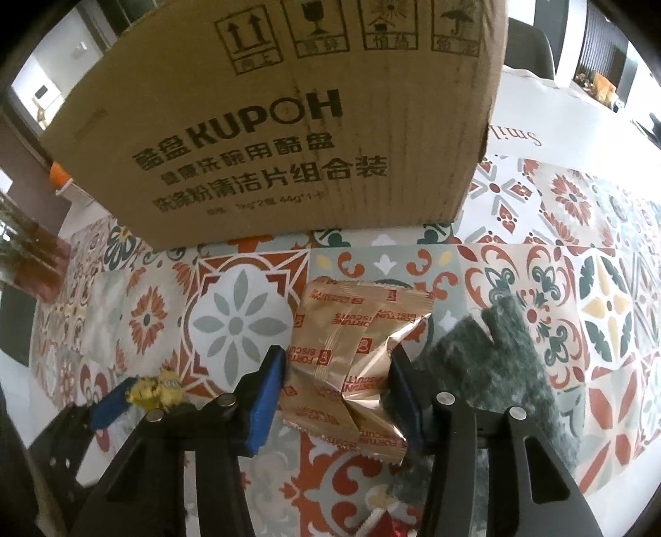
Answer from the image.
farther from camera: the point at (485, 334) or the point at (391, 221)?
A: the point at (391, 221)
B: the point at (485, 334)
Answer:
A
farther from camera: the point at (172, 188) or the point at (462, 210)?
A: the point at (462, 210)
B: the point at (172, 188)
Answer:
A
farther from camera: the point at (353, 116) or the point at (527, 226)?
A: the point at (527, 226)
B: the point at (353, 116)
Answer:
A
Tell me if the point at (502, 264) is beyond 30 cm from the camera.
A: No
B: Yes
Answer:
A
